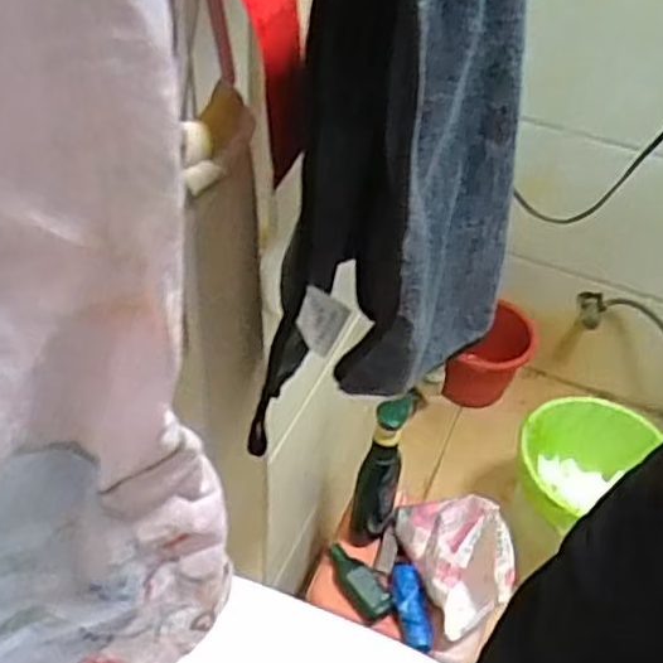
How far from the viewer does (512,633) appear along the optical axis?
42.1cm

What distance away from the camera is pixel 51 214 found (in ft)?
0.825

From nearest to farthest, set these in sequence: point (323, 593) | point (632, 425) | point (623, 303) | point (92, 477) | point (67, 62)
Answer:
point (67, 62) → point (92, 477) → point (323, 593) → point (632, 425) → point (623, 303)

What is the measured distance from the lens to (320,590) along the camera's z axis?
114.5 centimetres

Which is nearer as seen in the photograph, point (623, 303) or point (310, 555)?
point (310, 555)

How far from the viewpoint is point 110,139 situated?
236mm

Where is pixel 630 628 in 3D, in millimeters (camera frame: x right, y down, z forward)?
(129, 128, 355)

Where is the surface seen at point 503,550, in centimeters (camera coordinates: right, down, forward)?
(22.0, 27.9, 105.4)

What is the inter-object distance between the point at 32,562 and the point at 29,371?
10.6 centimetres

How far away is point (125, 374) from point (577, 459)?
1.215 m

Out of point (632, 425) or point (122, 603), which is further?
point (632, 425)

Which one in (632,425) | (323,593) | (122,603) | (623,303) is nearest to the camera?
(122,603)

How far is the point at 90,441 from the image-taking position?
1.076ft

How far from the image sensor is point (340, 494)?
4.043 ft

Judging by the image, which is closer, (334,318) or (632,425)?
(334,318)

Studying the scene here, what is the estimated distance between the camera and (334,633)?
1.848ft

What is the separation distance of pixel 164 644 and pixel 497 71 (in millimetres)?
334

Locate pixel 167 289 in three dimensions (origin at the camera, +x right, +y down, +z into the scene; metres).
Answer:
(-0.053, -0.014, 0.267)

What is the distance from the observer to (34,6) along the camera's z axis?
0.211m

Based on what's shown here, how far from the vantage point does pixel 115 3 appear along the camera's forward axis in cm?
21.1

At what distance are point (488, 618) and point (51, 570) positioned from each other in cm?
82.1

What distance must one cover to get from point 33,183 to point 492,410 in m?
1.516

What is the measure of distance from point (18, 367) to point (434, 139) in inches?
8.41
